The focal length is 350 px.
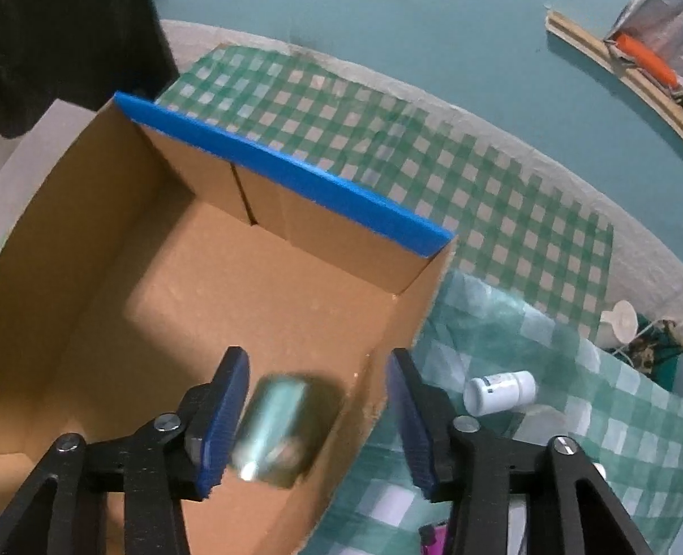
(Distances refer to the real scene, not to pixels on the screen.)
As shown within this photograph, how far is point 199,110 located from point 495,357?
798 millimetres

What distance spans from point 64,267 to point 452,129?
2.433 feet

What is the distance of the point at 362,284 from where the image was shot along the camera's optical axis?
9.97 inches

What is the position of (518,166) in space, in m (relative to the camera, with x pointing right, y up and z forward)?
(0.401, 0.245, 0.683)

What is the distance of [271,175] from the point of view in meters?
0.172

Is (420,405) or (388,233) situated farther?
(388,233)

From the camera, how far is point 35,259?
0.162 metres

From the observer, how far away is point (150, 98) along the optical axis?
3.056 feet

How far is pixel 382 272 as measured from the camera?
222 mm

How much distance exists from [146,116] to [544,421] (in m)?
0.342

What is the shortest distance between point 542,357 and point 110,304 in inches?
13.82

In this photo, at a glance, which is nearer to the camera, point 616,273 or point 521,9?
point 521,9

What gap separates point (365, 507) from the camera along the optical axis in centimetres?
20.8

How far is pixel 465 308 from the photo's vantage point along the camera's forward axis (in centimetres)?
25.3

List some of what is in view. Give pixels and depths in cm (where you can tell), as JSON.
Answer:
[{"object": "purple lighter", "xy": [430, 542], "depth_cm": 19.1}, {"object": "white pill bottle", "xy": [498, 392], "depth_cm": 21.1}, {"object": "box", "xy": [274, 168], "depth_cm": 16.5}, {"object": "white round lid", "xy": [621, 322]}, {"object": "small teal metal tin", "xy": [274, 429]}]

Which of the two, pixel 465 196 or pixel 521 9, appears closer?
pixel 521 9

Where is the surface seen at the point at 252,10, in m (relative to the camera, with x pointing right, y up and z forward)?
(-0.205, 0.650, 0.645)

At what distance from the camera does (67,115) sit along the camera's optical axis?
293 millimetres
